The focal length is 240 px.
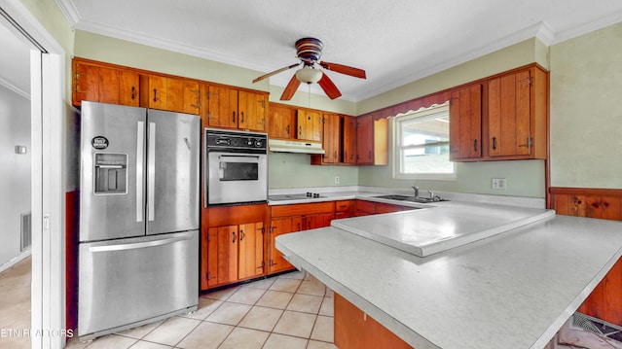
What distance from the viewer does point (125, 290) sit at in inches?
74.1

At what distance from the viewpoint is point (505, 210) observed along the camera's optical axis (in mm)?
2073

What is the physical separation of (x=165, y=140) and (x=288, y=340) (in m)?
1.88

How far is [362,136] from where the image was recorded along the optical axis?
12.8 ft

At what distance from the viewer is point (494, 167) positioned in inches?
99.1

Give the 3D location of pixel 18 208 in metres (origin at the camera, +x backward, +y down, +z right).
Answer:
(-3.22, 0.45, -3.86)

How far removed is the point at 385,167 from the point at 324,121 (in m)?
1.19

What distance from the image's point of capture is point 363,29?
7.05ft

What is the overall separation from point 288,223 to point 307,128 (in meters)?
1.37

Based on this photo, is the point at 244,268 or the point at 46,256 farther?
the point at 244,268

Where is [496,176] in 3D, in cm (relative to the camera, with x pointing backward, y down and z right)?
(-250, 2, 190)

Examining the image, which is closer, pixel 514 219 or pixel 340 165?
pixel 514 219

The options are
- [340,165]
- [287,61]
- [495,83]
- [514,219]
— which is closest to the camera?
[514,219]

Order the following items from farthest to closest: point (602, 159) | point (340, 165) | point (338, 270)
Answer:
point (340, 165) → point (602, 159) → point (338, 270)

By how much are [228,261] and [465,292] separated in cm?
232

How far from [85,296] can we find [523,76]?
397cm

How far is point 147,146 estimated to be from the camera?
6.49 ft

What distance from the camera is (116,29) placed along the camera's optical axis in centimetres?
215

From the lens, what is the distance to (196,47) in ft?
8.13

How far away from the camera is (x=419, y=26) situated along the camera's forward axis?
6.89 ft

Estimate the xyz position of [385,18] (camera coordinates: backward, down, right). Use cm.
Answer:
(-200, -128, 61)

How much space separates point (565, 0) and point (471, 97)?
0.92 m

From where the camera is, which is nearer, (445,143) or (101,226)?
(101,226)
